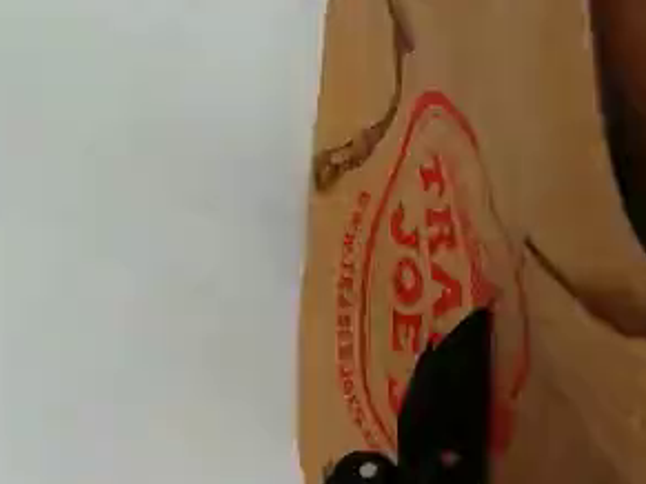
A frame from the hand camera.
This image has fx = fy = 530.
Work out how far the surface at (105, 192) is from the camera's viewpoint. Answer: 0.577 meters
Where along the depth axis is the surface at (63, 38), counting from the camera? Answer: 0.551 meters
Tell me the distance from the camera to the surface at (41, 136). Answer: 0.581 meters
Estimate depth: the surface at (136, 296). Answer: 0.596 meters
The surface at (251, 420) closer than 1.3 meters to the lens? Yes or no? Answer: Yes
